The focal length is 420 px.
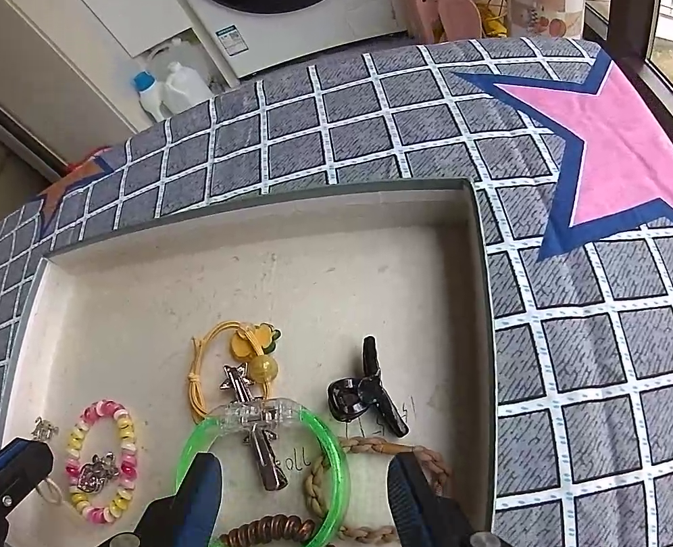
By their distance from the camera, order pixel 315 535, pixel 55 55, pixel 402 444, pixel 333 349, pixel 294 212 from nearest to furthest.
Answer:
pixel 315 535, pixel 402 444, pixel 333 349, pixel 294 212, pixel 55 55

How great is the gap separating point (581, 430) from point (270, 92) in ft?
0.990

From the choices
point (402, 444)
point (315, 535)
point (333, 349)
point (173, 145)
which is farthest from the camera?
point (173, 145)

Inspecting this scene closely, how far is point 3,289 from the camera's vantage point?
1.055ft

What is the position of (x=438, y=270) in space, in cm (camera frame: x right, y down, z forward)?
(4.9, -0.3, 19.9)

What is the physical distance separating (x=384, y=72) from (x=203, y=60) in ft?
3.898

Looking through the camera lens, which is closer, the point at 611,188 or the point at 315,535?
the point at 315,535

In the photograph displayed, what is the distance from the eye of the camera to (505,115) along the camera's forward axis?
0.240 metres

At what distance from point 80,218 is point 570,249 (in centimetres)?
36.5

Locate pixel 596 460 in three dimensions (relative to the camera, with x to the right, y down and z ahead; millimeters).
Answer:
(113, 71, 138)

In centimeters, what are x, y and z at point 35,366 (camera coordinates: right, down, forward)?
(-21.4, 5.6, 23.5)

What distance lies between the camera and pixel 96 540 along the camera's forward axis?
17.4cm

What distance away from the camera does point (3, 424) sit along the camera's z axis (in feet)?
0.653

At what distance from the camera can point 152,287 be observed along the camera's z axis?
0.245 meters

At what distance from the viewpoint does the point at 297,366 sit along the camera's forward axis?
0.193 metres

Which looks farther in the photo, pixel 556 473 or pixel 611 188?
pixel 611 188

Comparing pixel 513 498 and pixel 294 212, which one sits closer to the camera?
pixel 513 498

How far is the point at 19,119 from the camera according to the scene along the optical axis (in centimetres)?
82.3

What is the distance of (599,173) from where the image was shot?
0.673 feet

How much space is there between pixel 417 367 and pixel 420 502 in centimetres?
9.5

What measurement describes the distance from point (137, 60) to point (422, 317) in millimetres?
1416

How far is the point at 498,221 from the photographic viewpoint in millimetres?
206

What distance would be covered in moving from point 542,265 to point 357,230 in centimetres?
9.7
